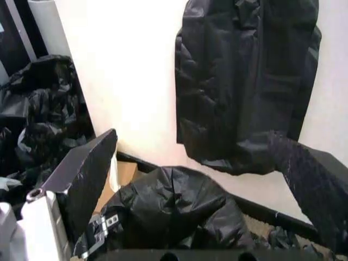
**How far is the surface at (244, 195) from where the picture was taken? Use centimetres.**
Approximately 59.6cm.

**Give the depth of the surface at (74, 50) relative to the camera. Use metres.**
The surface at (74, 50) sits about 0.661m away.

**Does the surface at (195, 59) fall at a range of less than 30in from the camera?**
yep

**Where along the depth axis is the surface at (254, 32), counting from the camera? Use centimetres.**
Somewhere near 33.3cm.

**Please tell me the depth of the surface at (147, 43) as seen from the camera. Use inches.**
Close to 20.1in.

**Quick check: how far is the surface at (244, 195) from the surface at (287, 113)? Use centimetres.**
Looks like 28.4cm.

